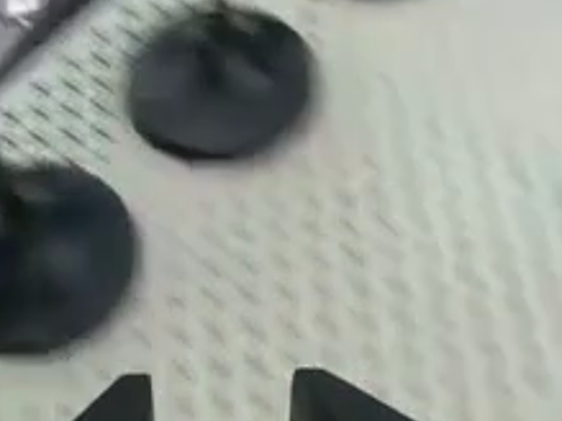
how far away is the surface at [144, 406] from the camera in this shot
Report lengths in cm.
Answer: Looking through the camera, the surface at [144, 406] is about 9.2 cm away.
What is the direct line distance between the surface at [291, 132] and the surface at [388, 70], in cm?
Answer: The real-world distance between the surface at [291, 132] and the surface at [388, 70] is approximately 4.4 cm.
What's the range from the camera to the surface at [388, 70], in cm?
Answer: Measured from the camera, the surface at [388, 70] is 30.8 cm away.
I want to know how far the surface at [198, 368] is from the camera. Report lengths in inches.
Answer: Along the camera's viewing axis, the surface at [198, 368] is 9.7 in out.
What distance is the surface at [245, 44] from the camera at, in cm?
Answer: The range from the camera to the surface at [245, 44] is 29.4 cm.
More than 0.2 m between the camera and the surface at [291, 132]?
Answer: yes
